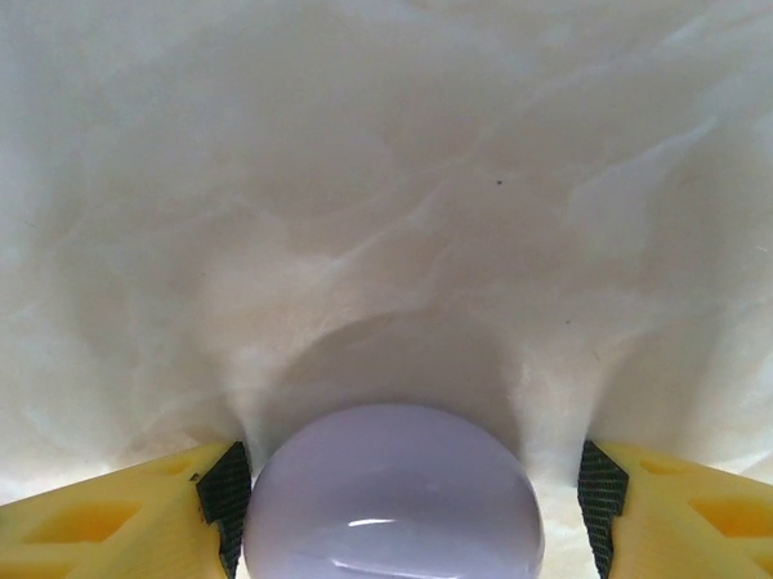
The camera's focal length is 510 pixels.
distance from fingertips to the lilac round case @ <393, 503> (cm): 1.9
